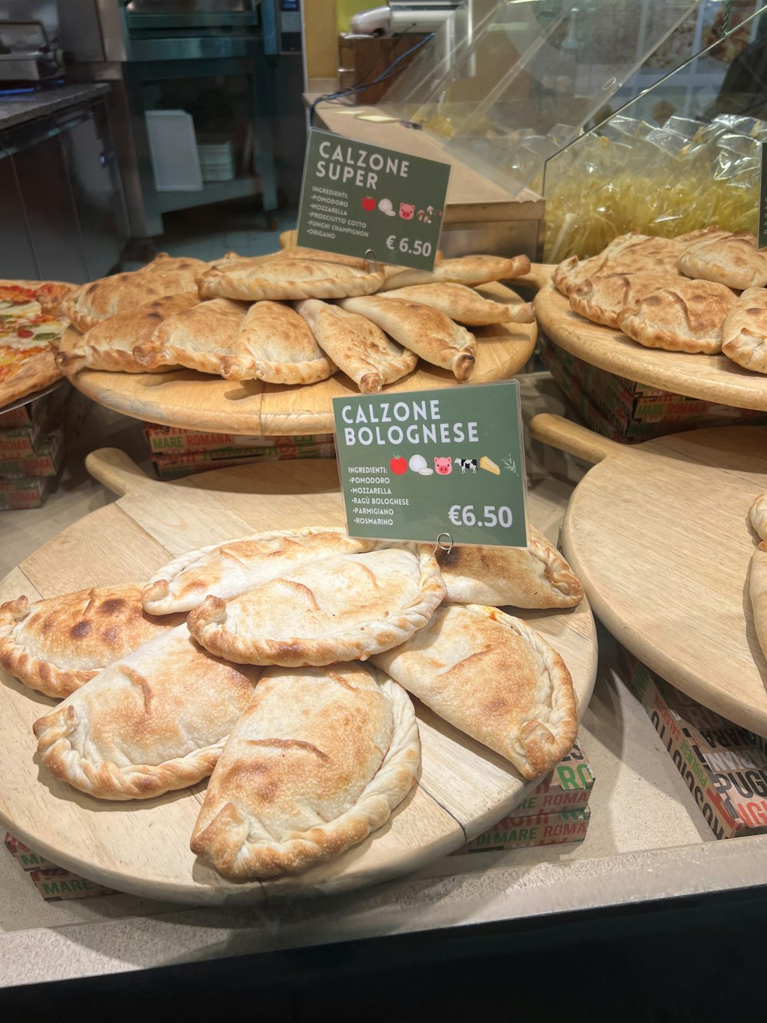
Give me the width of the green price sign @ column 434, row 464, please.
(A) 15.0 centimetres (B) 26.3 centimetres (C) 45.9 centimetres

(A) 15.0 centimetres

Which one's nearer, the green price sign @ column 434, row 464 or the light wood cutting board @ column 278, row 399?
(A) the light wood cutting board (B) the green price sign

(B) the green price sign

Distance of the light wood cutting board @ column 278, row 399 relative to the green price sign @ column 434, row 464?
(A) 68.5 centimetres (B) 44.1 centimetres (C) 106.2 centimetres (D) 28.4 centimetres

(D) 28.4 centimetres

